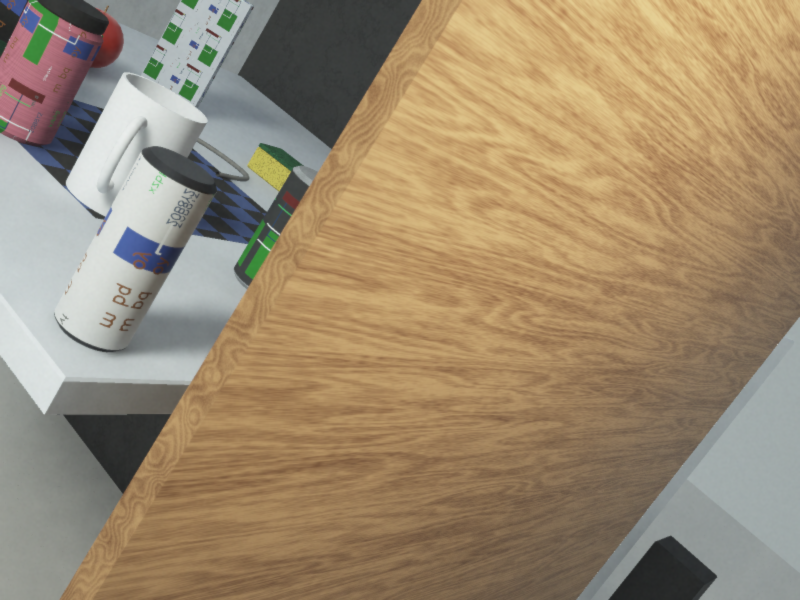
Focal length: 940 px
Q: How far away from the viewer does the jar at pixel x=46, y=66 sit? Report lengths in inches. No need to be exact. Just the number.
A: 33
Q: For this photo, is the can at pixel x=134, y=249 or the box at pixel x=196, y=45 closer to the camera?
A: can
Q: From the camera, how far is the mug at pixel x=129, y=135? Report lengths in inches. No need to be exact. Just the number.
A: 31
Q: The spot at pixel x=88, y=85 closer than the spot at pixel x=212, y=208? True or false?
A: false
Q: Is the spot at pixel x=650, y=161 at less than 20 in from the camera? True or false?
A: false
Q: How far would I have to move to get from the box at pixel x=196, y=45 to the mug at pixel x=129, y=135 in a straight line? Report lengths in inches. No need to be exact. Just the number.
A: 25
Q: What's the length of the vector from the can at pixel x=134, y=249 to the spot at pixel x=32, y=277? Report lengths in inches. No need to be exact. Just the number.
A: 4
